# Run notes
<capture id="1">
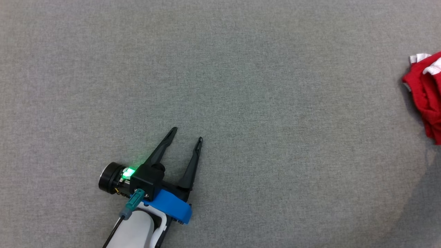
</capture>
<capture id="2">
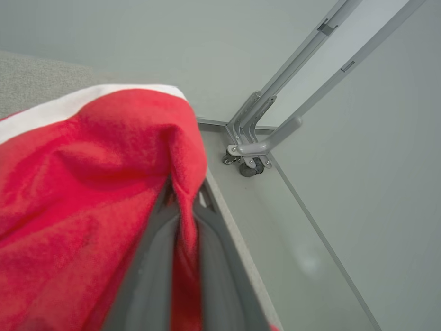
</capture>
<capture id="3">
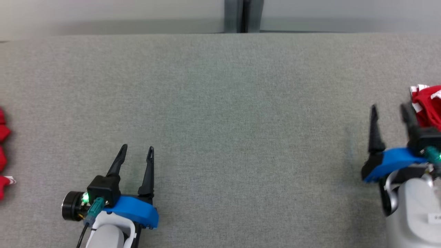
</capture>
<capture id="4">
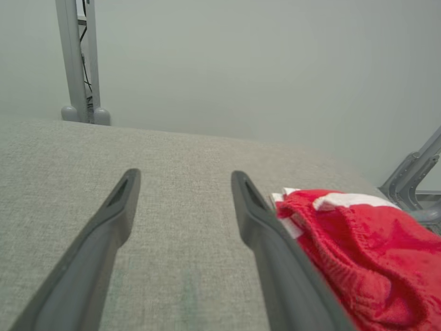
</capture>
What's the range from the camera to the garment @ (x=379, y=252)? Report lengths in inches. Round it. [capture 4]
About 7 inches

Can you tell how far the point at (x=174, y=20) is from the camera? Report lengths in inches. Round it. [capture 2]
About 20 inches

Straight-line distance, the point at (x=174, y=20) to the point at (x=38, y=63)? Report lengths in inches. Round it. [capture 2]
About 15 inches

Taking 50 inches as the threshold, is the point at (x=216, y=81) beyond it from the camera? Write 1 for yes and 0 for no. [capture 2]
0

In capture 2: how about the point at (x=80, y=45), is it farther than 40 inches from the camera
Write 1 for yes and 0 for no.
0

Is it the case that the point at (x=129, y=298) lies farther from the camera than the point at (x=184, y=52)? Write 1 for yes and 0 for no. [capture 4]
0

